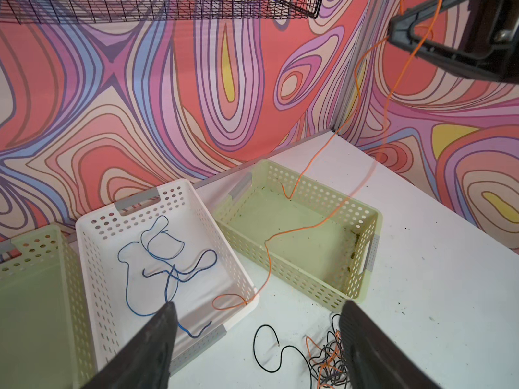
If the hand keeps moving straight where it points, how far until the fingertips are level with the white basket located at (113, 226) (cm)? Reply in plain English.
The fingertips would come level with the white basket located at (113, 226) after a forward move of 30.1 cm.
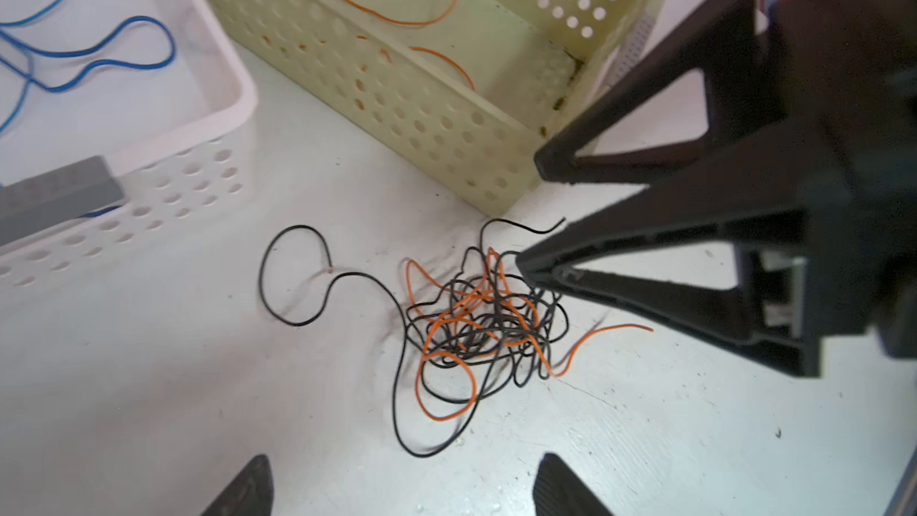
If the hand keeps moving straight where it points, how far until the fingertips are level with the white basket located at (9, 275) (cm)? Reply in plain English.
The fingertips would come level with the white basket located at (9, 275) after a forward move of 8.8 cm.
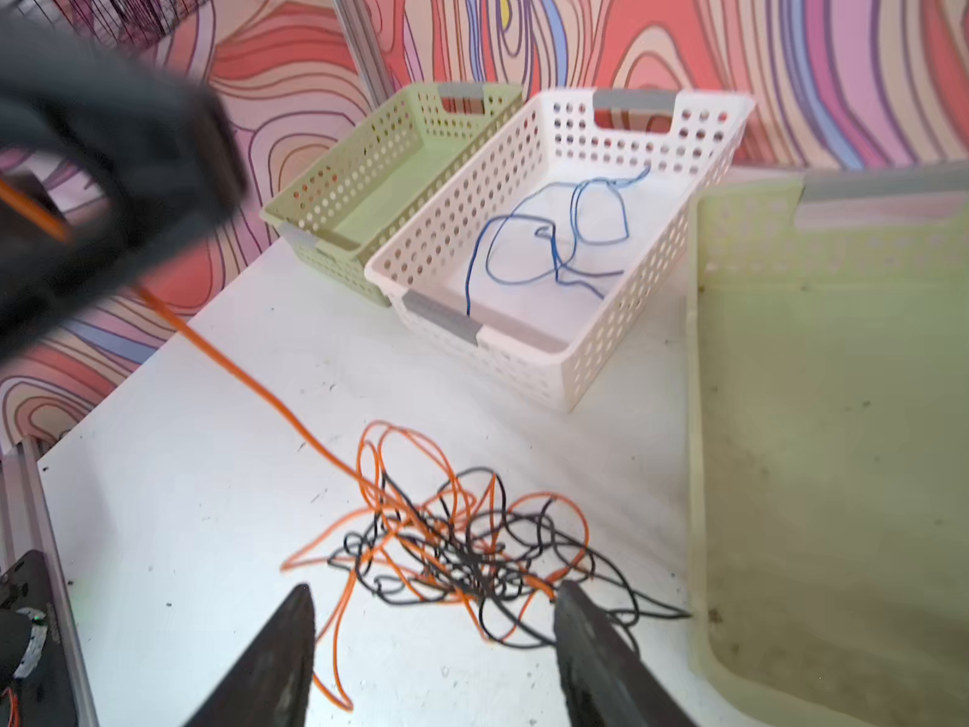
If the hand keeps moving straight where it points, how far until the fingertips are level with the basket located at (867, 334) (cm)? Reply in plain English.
The fingertips would come level with the basket located at (867, 334) after a forward move of 19.7 cm.
